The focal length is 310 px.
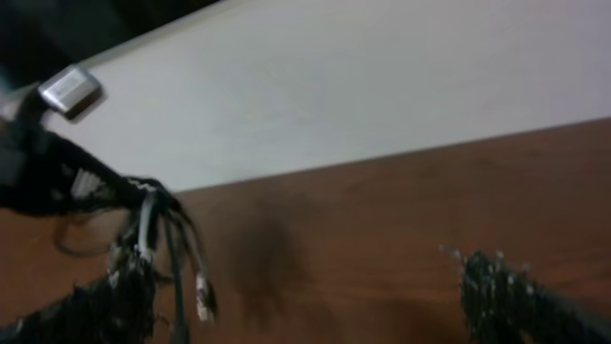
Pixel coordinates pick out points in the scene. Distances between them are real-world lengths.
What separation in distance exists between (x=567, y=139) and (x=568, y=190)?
13.9 cm

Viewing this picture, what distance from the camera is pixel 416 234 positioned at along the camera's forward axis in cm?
42.9

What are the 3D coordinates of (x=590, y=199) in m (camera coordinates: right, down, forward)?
(0.358, 0.036, 0.382)

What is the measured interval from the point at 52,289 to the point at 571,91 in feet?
3.36

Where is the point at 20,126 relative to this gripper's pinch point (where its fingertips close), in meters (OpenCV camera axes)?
(-0.205, -0.067, 0.128)

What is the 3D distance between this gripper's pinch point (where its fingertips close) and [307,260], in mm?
376

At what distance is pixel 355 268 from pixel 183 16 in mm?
570

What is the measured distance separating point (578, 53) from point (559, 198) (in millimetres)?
244

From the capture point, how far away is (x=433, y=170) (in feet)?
1.78

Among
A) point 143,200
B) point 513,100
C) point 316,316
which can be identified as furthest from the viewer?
point 513,100

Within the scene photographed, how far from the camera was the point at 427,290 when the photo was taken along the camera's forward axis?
35.0 cm

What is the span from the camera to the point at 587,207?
1.224 ft

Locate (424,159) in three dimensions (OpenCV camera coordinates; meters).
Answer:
(0.230, -0.022, 0.584)

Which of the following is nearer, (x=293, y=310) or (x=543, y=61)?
(x=293, y=310)

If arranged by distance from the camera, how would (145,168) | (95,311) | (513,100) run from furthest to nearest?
(145,168) > (513,100) > (95,311)

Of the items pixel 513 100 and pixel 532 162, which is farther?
pixel 513 100

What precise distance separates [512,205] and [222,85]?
1.816 feet

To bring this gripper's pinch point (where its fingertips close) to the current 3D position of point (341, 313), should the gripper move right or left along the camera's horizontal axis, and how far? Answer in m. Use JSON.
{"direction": "right", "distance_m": 0.046}

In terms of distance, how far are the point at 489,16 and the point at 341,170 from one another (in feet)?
1.19

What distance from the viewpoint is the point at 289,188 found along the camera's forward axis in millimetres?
657

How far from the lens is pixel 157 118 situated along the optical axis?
0.74 meters

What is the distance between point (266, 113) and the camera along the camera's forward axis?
0.65 meters

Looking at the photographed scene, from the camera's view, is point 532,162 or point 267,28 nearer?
point 532,162

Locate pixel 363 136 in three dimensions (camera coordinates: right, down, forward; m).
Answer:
(0.121, -0.069, 0.618)

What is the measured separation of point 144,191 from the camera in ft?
0.94

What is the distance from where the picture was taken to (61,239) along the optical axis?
32.57 inches

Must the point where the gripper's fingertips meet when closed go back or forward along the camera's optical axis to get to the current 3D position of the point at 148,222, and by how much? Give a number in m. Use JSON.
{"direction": "forward", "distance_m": 0.184}
